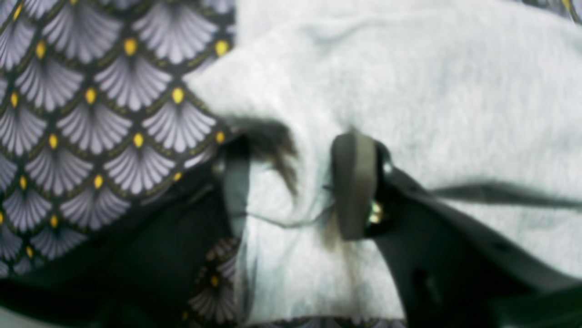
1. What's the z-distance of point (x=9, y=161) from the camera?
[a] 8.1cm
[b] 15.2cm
b
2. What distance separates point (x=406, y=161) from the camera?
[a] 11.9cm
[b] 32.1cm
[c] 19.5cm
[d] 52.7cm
a
